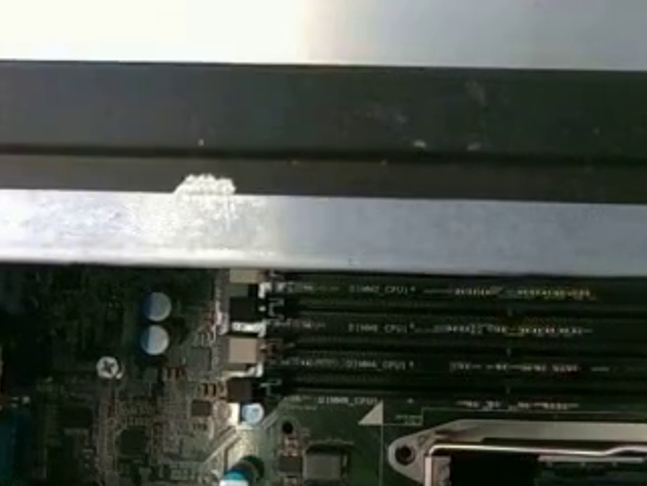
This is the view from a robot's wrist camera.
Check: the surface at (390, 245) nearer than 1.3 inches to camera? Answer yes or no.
No
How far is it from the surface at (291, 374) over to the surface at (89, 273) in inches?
2.5 inches
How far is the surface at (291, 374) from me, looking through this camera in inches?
8.8 inches
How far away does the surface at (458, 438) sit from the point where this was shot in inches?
8.5 inches
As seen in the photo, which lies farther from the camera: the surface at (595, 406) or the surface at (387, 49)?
The surface at (387, 49)
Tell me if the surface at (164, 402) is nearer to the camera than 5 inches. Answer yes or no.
No
